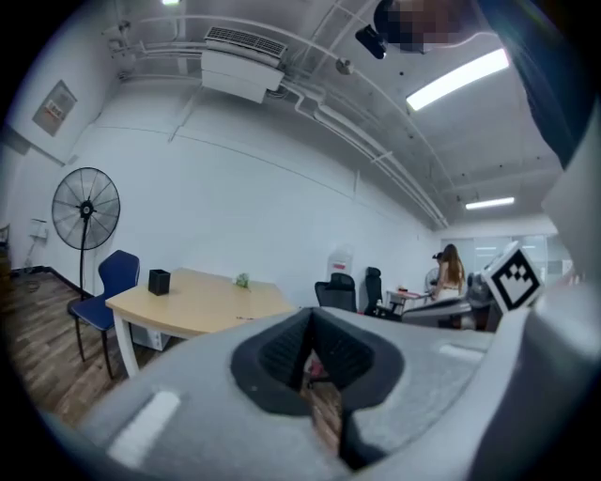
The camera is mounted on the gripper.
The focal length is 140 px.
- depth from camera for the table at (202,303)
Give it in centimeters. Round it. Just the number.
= 62
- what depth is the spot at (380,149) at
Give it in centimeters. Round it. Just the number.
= 165
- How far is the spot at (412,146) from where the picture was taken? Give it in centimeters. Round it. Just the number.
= 223
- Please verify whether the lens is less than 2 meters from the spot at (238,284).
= yes
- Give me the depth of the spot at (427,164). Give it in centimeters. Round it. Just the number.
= 247
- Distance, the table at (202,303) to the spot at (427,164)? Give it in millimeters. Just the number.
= 4336
